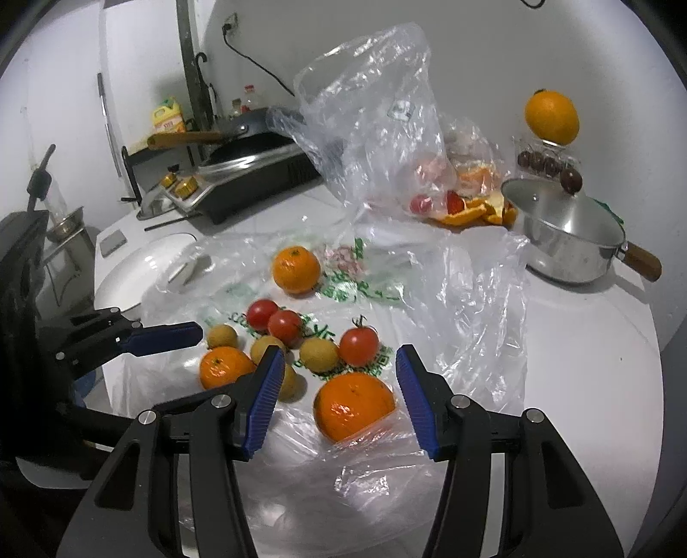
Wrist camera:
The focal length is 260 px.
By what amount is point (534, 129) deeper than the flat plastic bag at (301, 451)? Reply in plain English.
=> Just about 5.7 inches.
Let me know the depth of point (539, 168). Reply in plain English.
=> Around 12.1 inches.
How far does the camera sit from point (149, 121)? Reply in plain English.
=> Close to 33.2 inches.
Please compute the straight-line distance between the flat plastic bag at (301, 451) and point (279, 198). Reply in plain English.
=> It comes to 17.1 inches.
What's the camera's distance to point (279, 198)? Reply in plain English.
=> 18.7 inches, roughly.
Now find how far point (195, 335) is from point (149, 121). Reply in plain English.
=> I get 52.1 inches.
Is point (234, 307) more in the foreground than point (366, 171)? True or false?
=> true
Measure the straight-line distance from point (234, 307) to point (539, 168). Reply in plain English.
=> Best guess: 18.7 inches.
